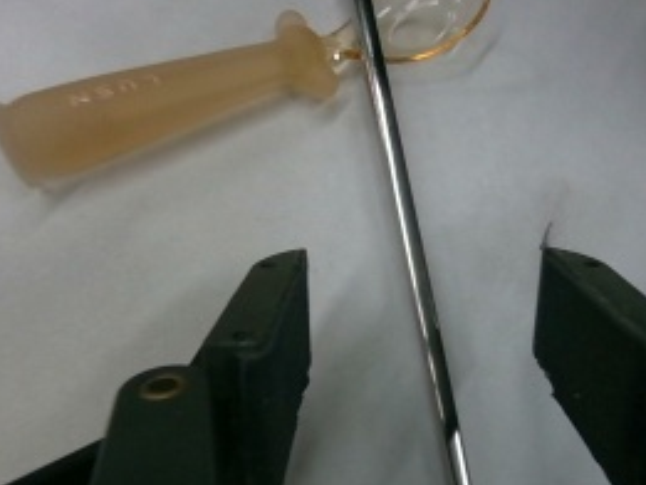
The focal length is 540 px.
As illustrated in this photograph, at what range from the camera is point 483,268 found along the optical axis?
0.13 meters

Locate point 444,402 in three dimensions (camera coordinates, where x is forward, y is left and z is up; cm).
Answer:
(12.0, -2.8, -3.7)

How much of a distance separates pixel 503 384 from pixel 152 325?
8.3cm

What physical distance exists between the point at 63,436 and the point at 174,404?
0.07 metres

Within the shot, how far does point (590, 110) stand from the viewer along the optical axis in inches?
6.14

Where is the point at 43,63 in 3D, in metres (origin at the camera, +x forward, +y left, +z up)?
(0.151, 0.074, 0.048)

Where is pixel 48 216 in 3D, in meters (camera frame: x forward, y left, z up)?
(0.135, 0.065, 0.006)

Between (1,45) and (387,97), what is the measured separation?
0.340 ft

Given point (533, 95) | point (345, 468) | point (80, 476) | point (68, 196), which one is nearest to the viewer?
point (80, 476)

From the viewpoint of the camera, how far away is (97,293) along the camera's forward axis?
5.03 inches

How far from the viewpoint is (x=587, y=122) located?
0.15 m

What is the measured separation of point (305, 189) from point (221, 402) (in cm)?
8.0

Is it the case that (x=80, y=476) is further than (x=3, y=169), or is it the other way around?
(x=3, y=169)

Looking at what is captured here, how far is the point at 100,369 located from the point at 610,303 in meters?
0.10

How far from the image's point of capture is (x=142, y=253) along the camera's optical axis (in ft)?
0.43

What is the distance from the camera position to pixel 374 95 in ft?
0.50

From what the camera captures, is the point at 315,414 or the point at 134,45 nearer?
the point at 315,414

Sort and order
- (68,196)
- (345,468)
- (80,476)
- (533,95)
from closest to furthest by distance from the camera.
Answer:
(80,476)
(345,468)
(68,196)
(533,95)

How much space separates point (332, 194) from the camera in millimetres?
141

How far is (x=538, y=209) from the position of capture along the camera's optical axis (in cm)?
14.2

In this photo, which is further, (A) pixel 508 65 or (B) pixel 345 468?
(A) pixel 508 65

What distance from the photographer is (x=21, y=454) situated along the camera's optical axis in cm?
11.4

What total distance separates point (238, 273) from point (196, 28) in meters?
0.08
